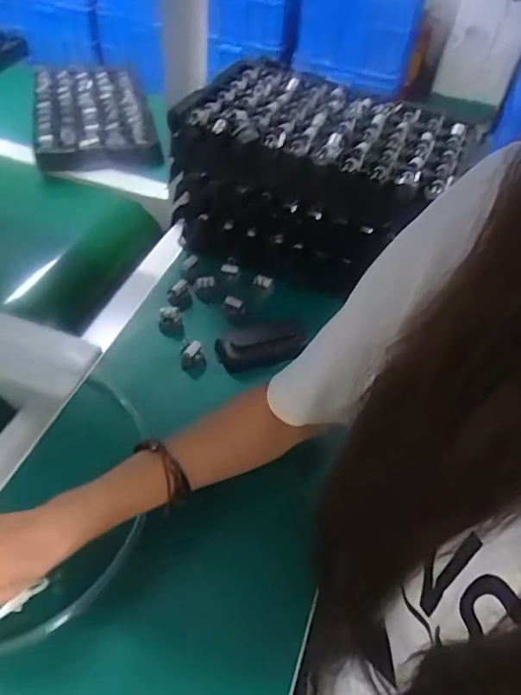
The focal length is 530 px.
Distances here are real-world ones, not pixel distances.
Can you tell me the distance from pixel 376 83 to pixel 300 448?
2277 millimetres

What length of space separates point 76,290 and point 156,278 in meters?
0.166

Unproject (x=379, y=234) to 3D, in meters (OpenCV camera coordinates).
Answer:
(0.139, -0.132, 0.617)

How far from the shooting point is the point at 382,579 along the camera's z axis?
1.009 feet

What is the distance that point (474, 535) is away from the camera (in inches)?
9.97

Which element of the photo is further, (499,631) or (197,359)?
(197,359)

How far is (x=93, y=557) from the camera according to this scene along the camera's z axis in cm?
43.8

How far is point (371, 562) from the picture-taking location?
1.030 feet

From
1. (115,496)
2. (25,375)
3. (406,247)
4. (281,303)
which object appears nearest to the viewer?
(406,247)

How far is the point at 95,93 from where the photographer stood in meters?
1.014

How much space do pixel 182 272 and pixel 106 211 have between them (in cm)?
24.7

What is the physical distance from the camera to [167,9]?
650 millimetres

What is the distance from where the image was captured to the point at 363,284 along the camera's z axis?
0.369 m

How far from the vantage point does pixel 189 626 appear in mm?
418

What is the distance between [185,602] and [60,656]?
9.8 cm

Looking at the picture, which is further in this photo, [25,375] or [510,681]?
[25,375]

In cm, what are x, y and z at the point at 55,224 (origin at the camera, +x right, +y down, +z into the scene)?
(-32.4, -19.5, 84.0)

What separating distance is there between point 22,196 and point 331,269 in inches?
18.45

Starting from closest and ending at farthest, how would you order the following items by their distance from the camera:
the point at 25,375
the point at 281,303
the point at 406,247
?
the point at 406,247 → the point at 25,375 → the point at 281,303

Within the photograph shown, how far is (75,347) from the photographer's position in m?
0.596

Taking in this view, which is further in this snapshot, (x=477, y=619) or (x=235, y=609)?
(x=235, y=609)

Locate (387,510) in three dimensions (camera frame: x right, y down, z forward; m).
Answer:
(0.071, 0.091, 0.297)

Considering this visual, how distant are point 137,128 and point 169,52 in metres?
0.219
